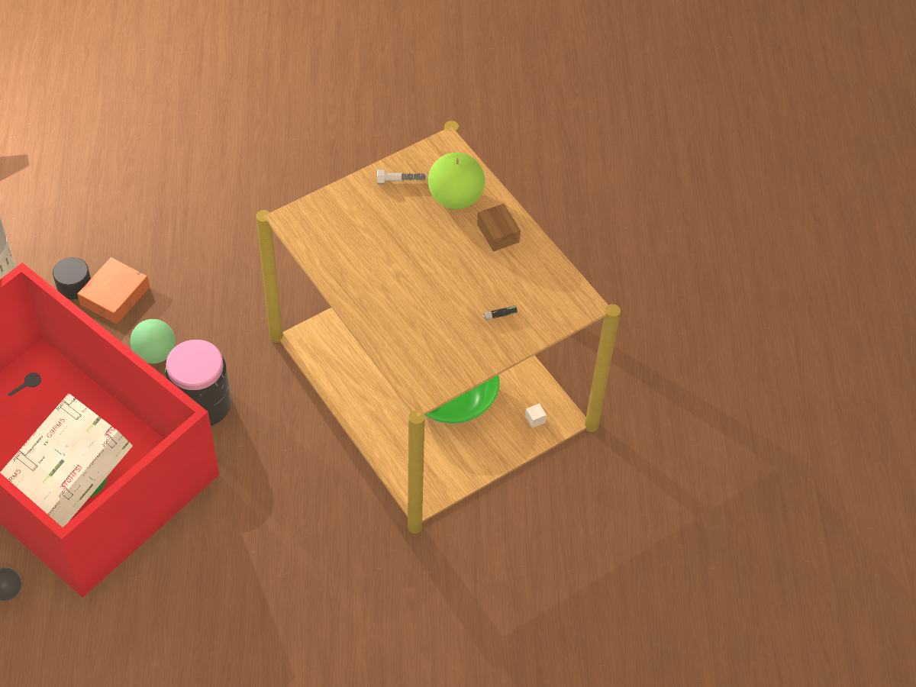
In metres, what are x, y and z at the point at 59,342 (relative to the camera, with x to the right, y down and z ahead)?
(-0.593, -0.002, 2.424)

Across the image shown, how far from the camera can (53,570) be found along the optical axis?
7.382 ft

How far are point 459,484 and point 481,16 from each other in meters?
0.96

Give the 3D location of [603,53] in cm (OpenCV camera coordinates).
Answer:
(25.5, -50.9, 285.3)

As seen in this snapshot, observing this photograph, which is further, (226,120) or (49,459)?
(226,120)

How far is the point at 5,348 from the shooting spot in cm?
240.9

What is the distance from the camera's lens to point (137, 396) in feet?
7.66

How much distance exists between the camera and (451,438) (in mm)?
2387

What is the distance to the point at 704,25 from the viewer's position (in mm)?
2899

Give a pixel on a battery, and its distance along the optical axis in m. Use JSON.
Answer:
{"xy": [500, 312], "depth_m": 2.153}

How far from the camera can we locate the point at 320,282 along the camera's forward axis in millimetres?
2184

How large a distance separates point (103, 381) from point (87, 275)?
19.5 centimetres

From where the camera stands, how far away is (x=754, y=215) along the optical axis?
2653 mm

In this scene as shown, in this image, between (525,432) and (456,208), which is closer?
(456,208)

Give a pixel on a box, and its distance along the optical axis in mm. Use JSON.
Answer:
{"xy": [114, 290], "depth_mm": 2491}

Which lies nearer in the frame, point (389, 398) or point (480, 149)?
point (389, 398)

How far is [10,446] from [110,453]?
0.612 feet

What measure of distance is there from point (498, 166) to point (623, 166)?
207 millimetres

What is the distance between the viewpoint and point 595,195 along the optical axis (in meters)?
2.67
